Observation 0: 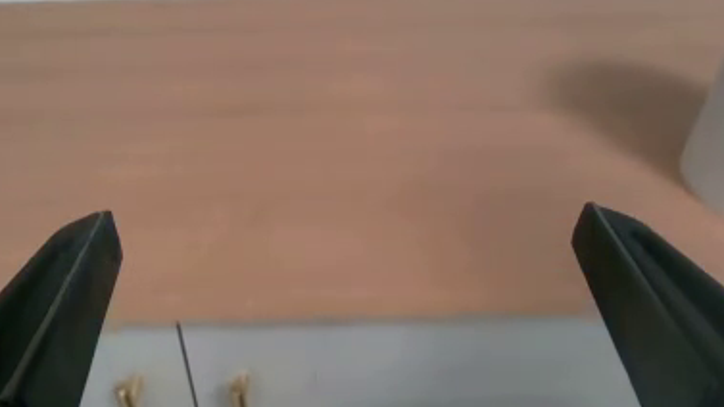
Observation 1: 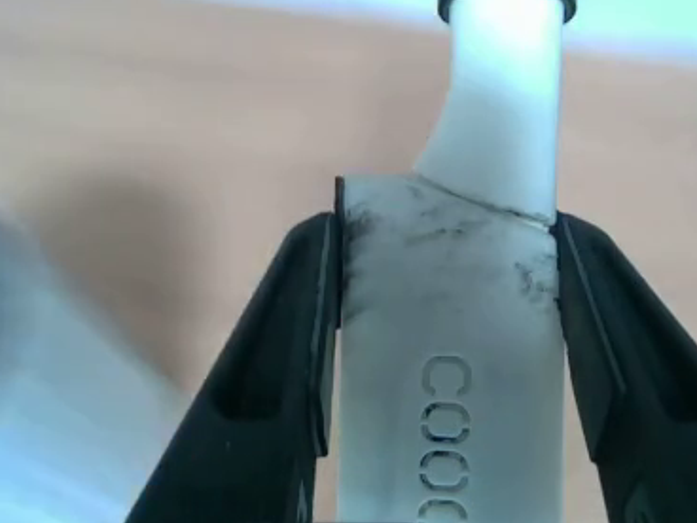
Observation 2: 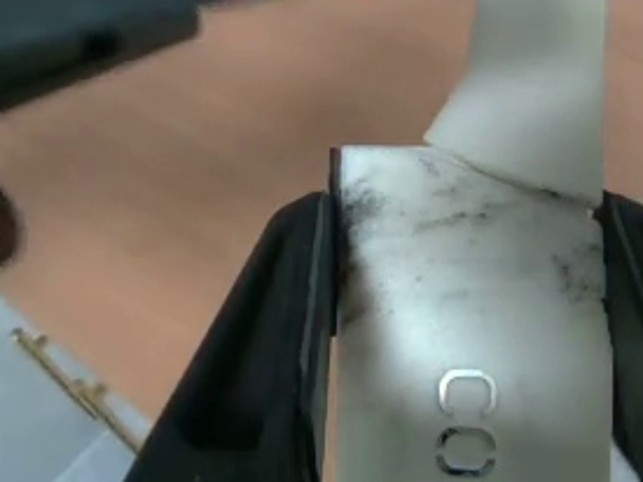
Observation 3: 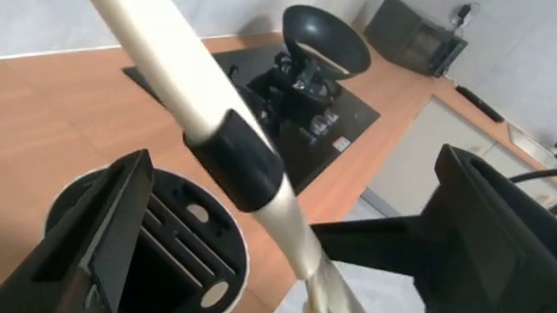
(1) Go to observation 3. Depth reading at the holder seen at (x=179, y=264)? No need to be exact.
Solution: From the look of it, the holder seen at (x=179, y=264) is 259 millimetres from the camera.
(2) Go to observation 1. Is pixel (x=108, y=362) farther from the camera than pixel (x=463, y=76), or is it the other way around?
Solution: Comparing pixel (x=463, y=76) and pixel (x=108, y=362), the more distant object is pixel (x=108, y=362).
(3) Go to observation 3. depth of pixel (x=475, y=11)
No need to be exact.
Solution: Looking through the camera, pixel (x=475, y=11) is about 1879 millimetres away.
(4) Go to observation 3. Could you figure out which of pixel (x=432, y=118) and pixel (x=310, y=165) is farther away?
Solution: Of the pair pixel (x=432, y=118) and pixel (x=310, y=165), the one farther out is pixel (x=432, y=118).
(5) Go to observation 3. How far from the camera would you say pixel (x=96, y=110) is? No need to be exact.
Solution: Seen from the camera, pixel (x=96, y=110) lies at a depth of 636 millimetres.
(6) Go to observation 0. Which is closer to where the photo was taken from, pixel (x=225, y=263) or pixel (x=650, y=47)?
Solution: Looking at pixel (x=225, y=263) and pixel (x=650, y=47), the camera sits closer to pixel (x=225, y=263).
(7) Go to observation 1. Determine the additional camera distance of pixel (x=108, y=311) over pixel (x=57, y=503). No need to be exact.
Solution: How much farther pixel (x=108, y=311) is than pixel (x=57, y=503) from the camera: 204 millimetres.
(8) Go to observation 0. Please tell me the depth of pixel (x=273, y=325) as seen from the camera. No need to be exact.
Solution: Pixel (x=273, y=325) has a depth from the camera of 389 millimetres.
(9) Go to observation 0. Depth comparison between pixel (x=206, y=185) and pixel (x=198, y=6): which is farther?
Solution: Ranking pixel (x=206, y=185) and pixel (x=198, y=6) by depth, the farther comes out as pixel (x=198, y=6).
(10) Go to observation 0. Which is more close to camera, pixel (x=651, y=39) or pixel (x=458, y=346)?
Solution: Between pixel (x=458, y=346) and pixel (x=651, y=39), the nearer to the camera turns out to be pixel (x=458, y=346).
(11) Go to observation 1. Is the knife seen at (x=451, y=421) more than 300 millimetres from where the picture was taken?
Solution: nope
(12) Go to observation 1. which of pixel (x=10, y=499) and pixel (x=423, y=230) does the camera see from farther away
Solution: Comparing pixel (x=10, y=499) with pixel (x=423, y=230), the object at greater depth is pixel (x=10, y=499).
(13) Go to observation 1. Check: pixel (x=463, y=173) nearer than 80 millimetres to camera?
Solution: nope
